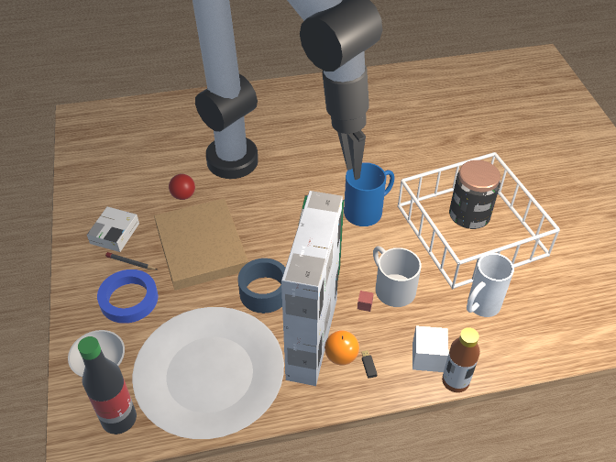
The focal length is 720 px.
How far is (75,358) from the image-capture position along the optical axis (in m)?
1.301

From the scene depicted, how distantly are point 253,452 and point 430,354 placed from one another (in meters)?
0.766

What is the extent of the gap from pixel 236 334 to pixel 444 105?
2.722 ft

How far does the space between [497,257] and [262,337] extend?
46.1cm

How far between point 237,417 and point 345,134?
20.93 inches

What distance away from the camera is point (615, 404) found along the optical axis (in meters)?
1.926

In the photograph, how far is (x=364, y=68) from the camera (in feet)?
3.842

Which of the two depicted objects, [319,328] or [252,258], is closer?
[319,328]

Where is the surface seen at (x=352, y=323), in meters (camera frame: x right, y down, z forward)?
(0.085, 0.175, 1.367)

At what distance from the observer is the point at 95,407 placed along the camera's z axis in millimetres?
1156

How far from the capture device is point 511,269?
1311 millimetres

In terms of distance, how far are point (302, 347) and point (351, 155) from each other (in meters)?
0.356

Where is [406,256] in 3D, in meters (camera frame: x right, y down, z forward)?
(0.191, 0.049, 1.390)

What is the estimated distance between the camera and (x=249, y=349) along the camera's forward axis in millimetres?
1321

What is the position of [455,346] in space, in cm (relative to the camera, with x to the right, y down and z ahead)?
(24.6, 19.2, 119.9)

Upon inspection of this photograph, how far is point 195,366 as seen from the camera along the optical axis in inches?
51.22

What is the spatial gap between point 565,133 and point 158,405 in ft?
3.743

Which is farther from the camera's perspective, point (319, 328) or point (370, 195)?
point (370, 195)

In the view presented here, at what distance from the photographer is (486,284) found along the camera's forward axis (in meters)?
1.308

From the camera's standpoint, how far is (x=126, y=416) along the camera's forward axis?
3.920 feet
